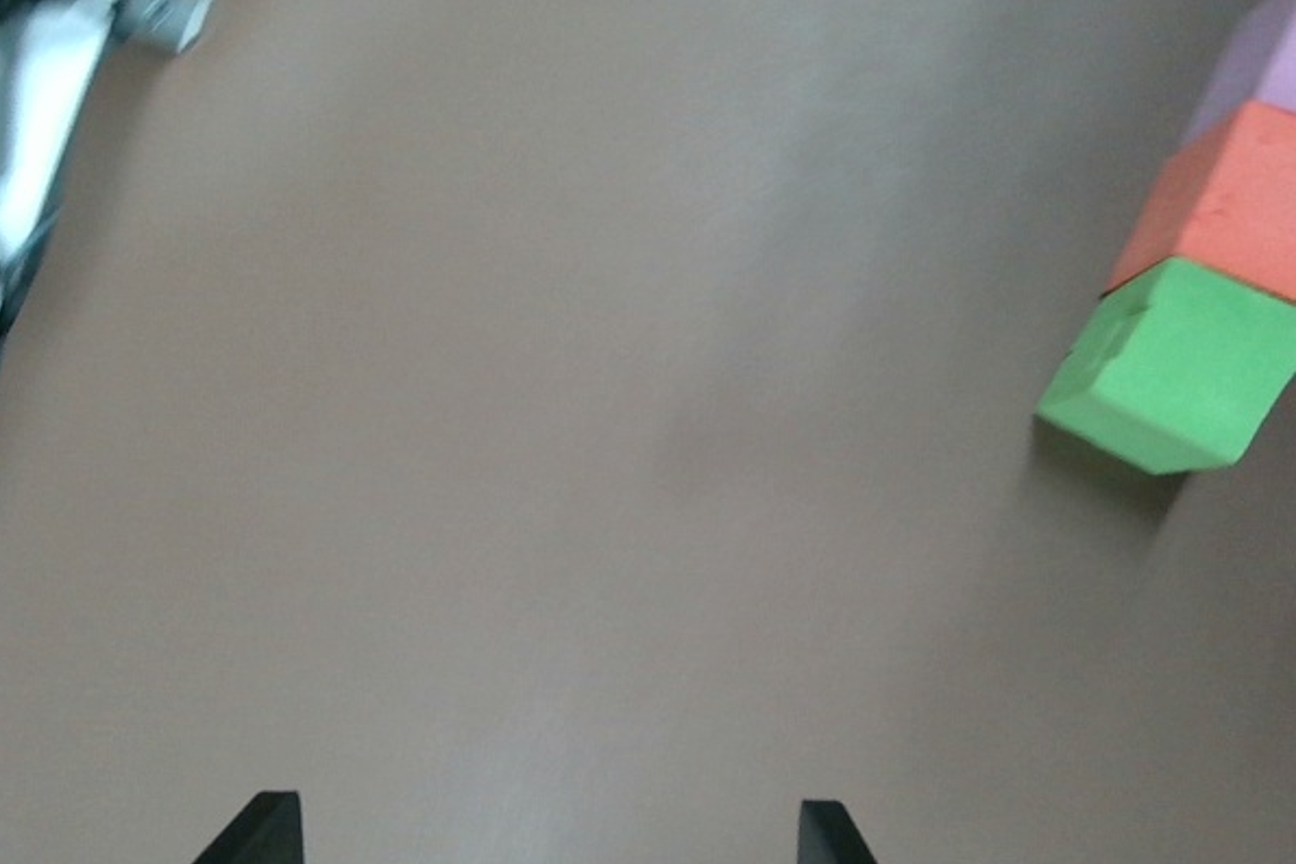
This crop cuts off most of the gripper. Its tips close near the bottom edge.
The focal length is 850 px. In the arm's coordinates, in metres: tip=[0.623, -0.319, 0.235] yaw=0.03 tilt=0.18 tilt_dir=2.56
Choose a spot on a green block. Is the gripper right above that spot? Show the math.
Green block: at (1181, 362)
Spot straight below the gripper: (660, 661)
Error right in the picture ≈ 0.204 m
Error up in the picture ≈ 0.122 m
Picture right, in the arm's axes = (cos(yaw), sin(yaw)) = (cos(0.03), sin(0.03)) = (1.000, 0.030)
Picture up, in the arm's axes = (-sin(yaw), cos(yaw)) = (-0.030, 1.000)
Move = error right × picture right + error up × picture up = 0.204 × (1.000, 0.030) + 0.122 × (-0.030, 1.000) = (0.200, 0.128) m
Goal = tip + move = (0.623, -0.319) + (0.200, 0.128) = (0.823, -0.191) m
Distance to move = √(0.200² + 0.128²) = 0.237 m
Lined up (within 0.02 m)? 0.237 ≥ 0.02, so no
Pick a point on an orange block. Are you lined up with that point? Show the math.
Orange block: at (1220, 210)
Spot straight below the gripper: (660, 661)
Error right in the picture ≈ 0.219 m
Error up in the picture ≈ 0.179 m
Picture right, in the arm's axes = (cos(yaw), sin(yaw)) = (cos(0.03), sin(0.03)) = (1.000, 0.030)
Picture up, in the arm's axes = (-sin(yaw), cos(yaw)) = (-0.030, 1.000)
Move = error right × picture right + error up × picture up = 0.219 × (1.000, 0.030) + 0.179 × (-0.030, 1.000) = (0.214, 0.186) m
Goal = tip + move = (0.623, -0.319) + (0.214, 0.186) = (0.837, -0.133) m
Distance to move = √(0.214² + 0.186²) = 0.284 m
Lined up (within 0.02 m)? 0.284 ≥ 0.02, so no
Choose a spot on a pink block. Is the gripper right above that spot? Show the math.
Pink block: at (1255, 70)
Spot straight below the gripper: (660, 661)
Error right in the picture ≈ 0.239 m
Error up in the picture ≈ 0.237 m
Picture right, in the arm's axes = (cos(yaw), sin(yaw)) = (cos(0.03), sin(0.03)) = (1.000, 0.030)
Picture up, in the arm's axes = (-sin(yaw), cos(yaw)) = (-0.030, 1.000)
Move = error right × picture right + error up × picture up = 0.239 × (1.000, 0.030) + 0.237 × (-0.030, 1.000) = (0.232, 0.244) m
Goal = tip + move = (0.623, -0.319) + (0.232, 0.244) = (0.855, -0.075) m
Distance to move = √(0.232² + 0.244²) = 0.337 m
Lined up (within 0.02 m)? 0.337 ≥ 0.02, so no
